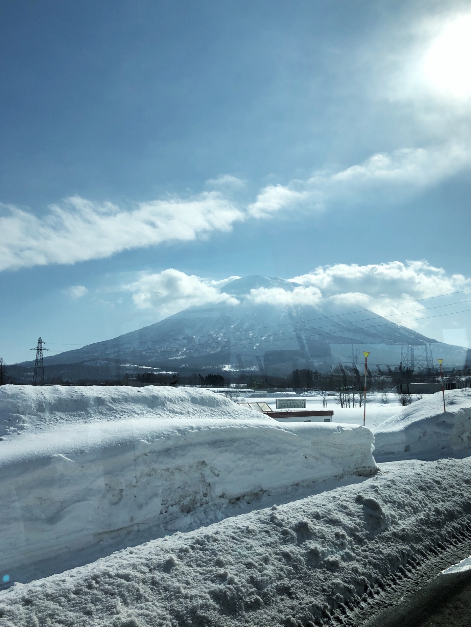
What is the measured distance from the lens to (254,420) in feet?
24.5

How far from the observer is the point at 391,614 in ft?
12.2

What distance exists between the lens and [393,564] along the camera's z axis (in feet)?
15.1

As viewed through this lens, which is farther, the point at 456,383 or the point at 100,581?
the point at 456,383

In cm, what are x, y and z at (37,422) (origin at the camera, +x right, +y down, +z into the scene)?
(-288, 160, 575)

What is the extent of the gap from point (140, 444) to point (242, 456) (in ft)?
6.10

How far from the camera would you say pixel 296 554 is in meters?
4.40

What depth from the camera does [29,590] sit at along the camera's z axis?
360 centimetres

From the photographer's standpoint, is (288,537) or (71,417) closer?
(288,537)

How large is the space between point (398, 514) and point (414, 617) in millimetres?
2010

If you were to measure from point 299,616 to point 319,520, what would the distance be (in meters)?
1.58

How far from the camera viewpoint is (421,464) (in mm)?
8320

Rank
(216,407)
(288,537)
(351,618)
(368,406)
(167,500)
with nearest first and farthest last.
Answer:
(351,618)
(288,537)
(167,500)
(216,407)
(368,406)

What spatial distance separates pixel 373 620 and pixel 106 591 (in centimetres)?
249

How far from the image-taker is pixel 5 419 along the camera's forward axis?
559 cm

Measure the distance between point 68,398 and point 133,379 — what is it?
134 feet

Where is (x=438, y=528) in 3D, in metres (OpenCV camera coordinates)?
(2.89, 3.09, 5.60)

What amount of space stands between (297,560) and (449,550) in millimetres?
2318

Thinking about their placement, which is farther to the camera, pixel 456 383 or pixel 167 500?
pixel 456 383

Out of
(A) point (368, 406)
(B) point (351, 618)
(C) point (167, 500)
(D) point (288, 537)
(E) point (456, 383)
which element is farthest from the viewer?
(E) point (456, 383)

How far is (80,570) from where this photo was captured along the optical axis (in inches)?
160

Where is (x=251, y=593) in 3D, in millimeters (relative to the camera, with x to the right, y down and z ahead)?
(156, 2712, 3793)

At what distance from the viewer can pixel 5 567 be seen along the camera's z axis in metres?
4.29
